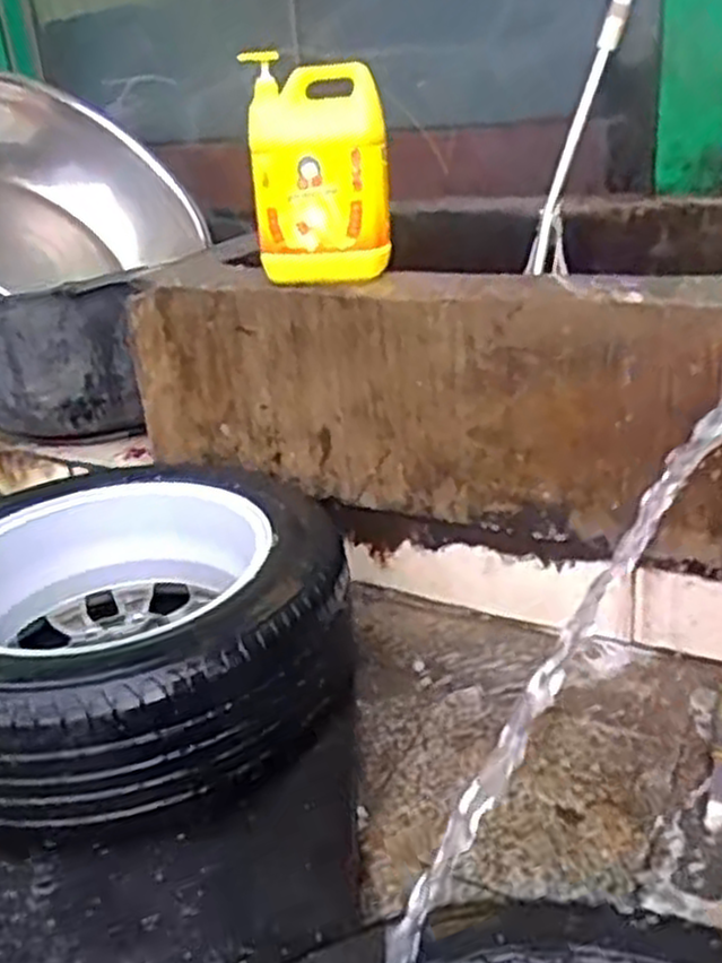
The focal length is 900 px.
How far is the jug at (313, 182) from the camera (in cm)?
134.9
